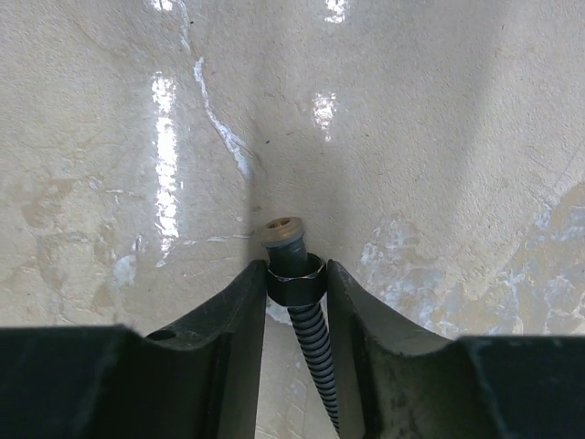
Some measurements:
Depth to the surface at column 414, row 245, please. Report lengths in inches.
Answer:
about 6.1 inches
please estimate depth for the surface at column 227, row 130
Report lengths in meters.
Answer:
about 0.132 meters
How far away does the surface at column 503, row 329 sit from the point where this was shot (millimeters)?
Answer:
about 176 millimeters
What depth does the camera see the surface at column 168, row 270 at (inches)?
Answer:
about 5.9 inches
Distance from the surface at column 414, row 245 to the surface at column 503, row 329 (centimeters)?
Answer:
about 6.9 centimeters
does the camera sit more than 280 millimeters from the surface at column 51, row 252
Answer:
no
